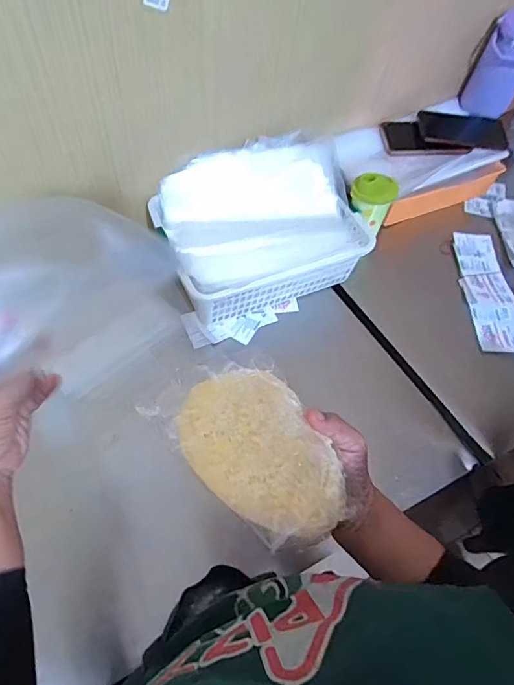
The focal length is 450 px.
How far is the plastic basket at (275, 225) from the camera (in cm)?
75.6
